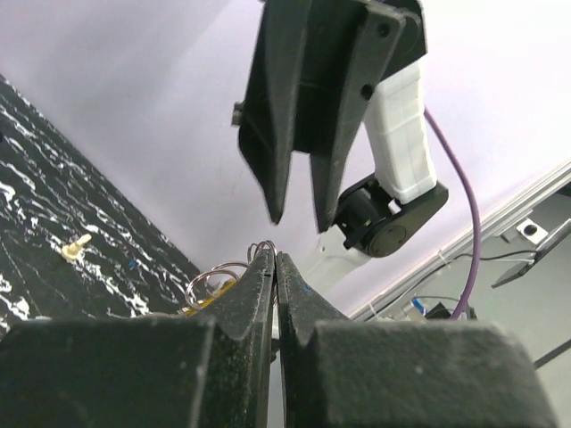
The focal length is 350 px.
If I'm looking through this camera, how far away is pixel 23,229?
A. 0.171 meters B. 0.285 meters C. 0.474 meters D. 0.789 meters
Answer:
C. 0.474 meters
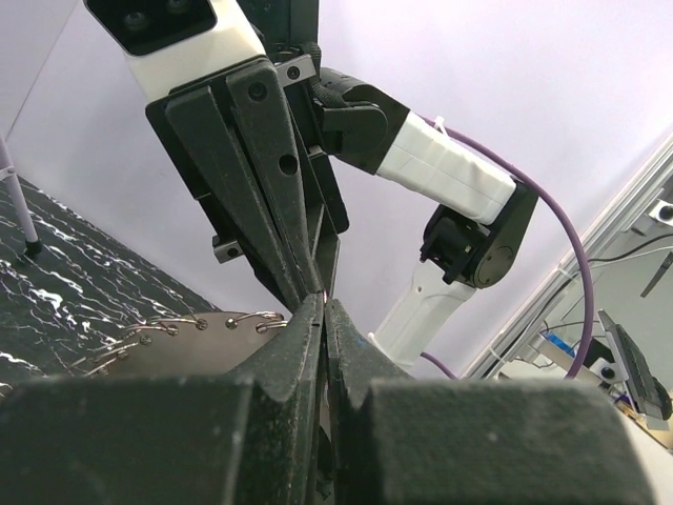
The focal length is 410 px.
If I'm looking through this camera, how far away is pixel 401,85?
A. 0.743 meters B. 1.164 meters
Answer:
A. 0.743 meters
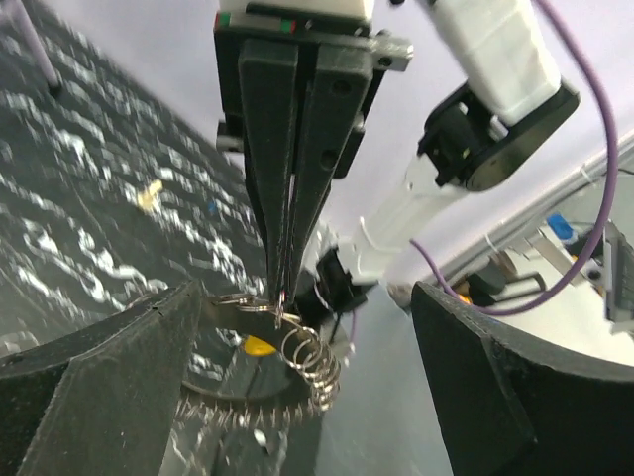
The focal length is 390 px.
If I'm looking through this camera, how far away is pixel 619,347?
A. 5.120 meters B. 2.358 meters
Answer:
B. 2.358 meters
